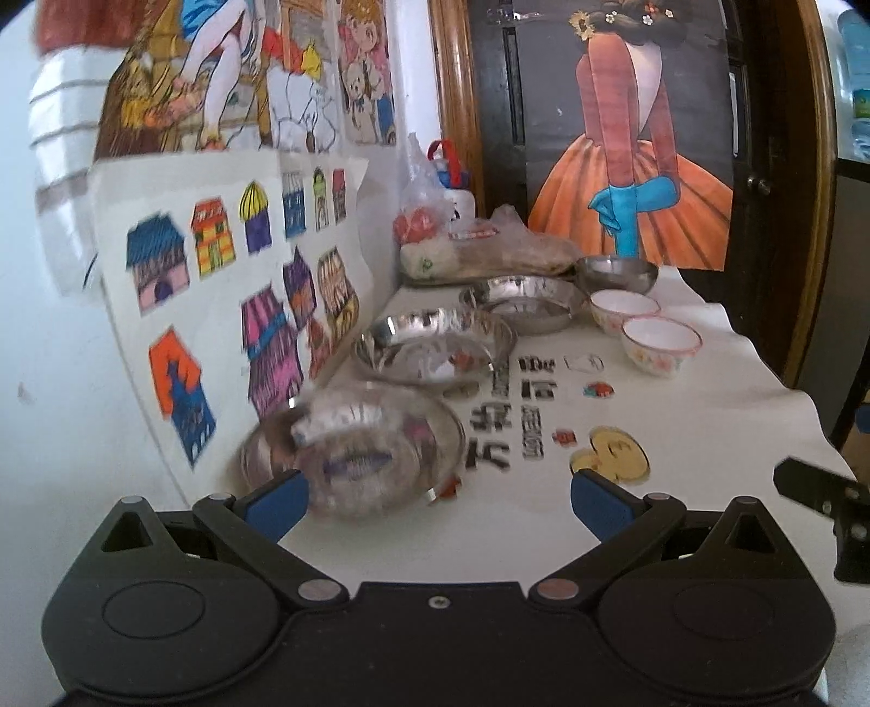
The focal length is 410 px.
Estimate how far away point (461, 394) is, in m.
0.363
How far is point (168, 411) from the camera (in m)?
0.194
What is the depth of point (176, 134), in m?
0.173
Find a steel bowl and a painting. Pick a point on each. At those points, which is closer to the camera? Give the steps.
Steel bowl: pixel (536, 305), depth ~ 52.0 cm
Painting: pixel (155, 244), depth ~ 17.4 cm
Comparison: 17.4 < 52.0
Answer: painting
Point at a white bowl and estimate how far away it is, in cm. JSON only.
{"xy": [675, 347], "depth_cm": 35.7}
